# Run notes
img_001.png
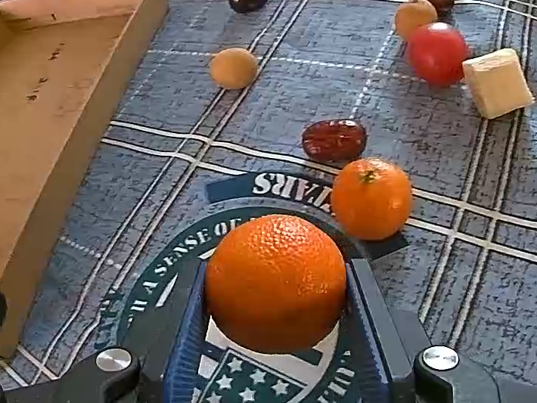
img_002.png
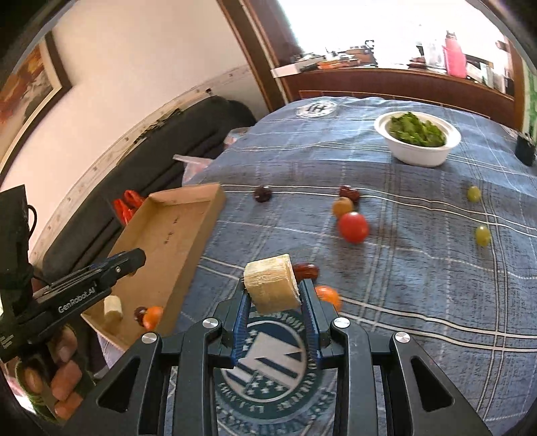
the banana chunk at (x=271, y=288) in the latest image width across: 26 millimeters
